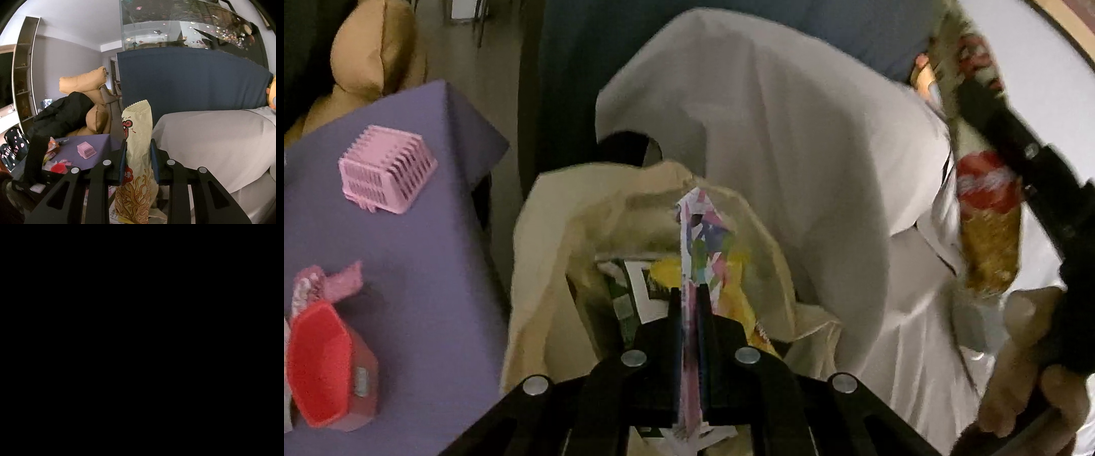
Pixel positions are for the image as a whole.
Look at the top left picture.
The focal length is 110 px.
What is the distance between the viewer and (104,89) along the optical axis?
6.260ft

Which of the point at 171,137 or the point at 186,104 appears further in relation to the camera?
the point at 186,104

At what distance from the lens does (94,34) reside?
265.0 cm

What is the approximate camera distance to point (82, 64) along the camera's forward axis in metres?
2.961

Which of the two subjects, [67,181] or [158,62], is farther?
[158,62]

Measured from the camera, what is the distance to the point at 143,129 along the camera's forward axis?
113 millimetres

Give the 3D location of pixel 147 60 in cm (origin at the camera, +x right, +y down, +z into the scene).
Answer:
(3.7, -21.3, 37.3)

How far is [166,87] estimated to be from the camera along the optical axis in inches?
15.59

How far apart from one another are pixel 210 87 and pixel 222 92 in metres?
0.071

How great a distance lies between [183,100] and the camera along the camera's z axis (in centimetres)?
40.0

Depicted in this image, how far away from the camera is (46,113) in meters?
0.704

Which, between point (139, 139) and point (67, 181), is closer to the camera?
point (67, 181)

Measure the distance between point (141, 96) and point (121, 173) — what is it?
0.378 metres

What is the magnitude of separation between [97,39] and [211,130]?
14.934 feet

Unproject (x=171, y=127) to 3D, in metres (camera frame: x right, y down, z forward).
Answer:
(0.087, 0.030, 0.268)

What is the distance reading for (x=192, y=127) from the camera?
23.6 cm

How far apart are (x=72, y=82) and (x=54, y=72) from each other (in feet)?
5.533
